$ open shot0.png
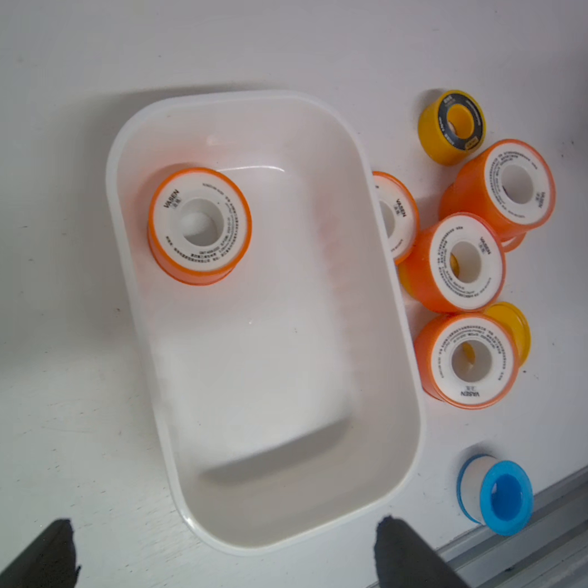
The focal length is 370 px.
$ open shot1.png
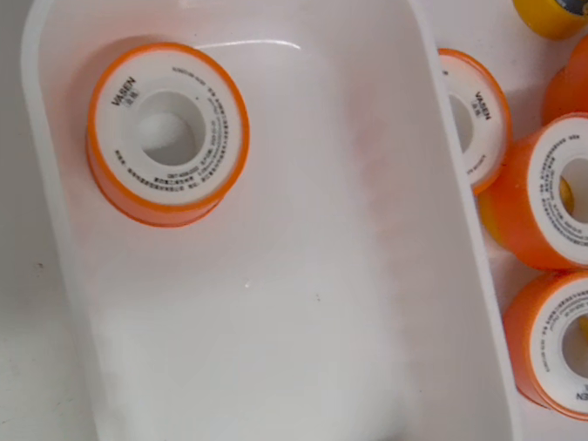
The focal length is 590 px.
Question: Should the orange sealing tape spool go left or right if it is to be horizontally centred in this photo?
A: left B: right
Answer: B: right

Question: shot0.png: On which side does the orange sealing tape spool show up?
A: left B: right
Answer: A: left

